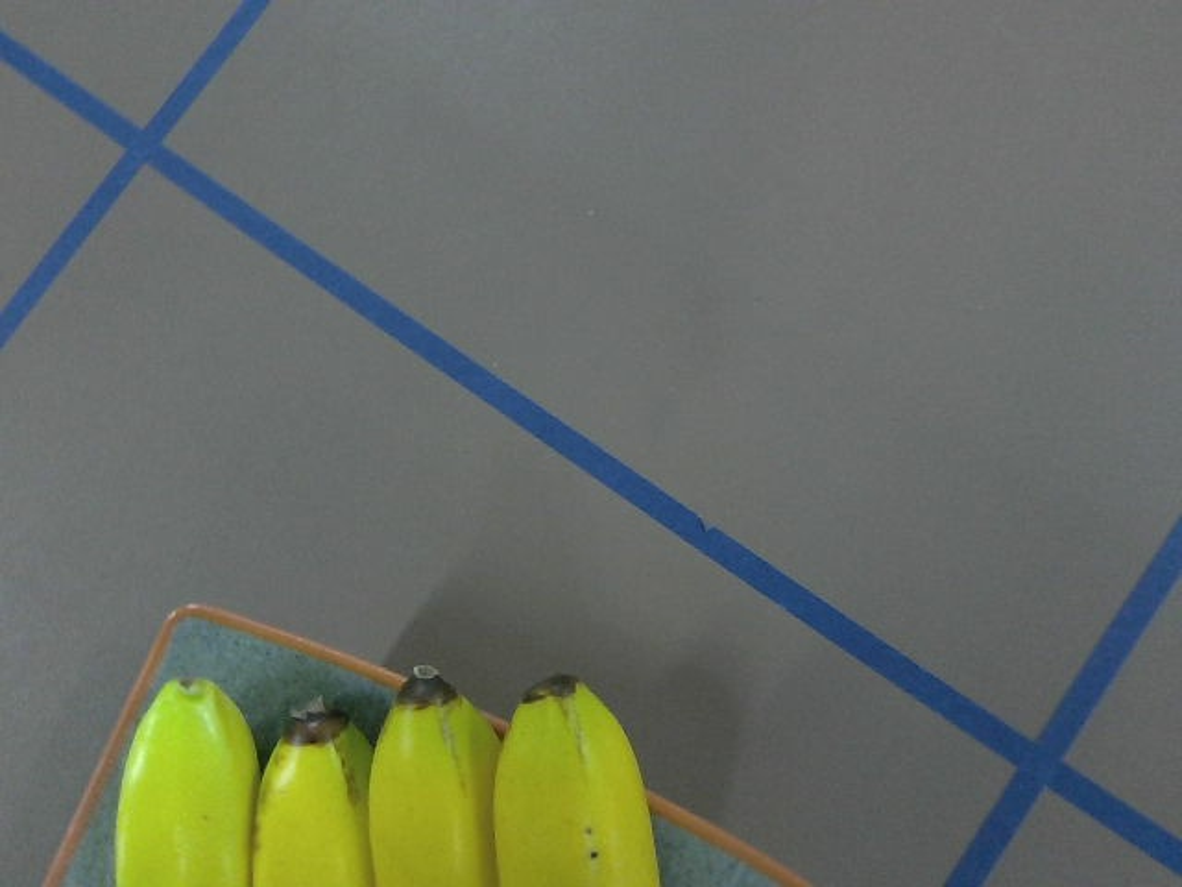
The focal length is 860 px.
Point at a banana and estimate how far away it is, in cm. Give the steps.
Pixel: (573, 821)
Edge pixels: (495, 780), (641, 780)
Apparent size = 641 - 495 = 146 px
Real size ≈ 4.1 cm
Depth = focal length × real size / apparent size = 860 × 4.1 / 146 = 24.2 cm
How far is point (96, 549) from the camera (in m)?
0.337
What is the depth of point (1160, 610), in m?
0.311
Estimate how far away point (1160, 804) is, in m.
0.302
